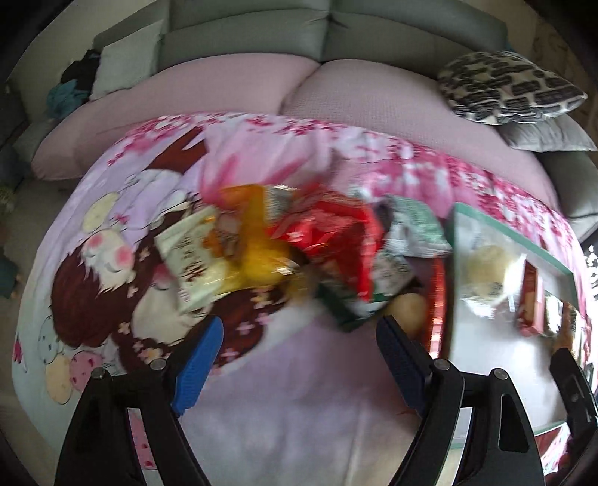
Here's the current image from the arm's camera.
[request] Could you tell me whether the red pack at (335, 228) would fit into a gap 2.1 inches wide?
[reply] nope
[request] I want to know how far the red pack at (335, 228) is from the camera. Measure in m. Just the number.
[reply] 0.141
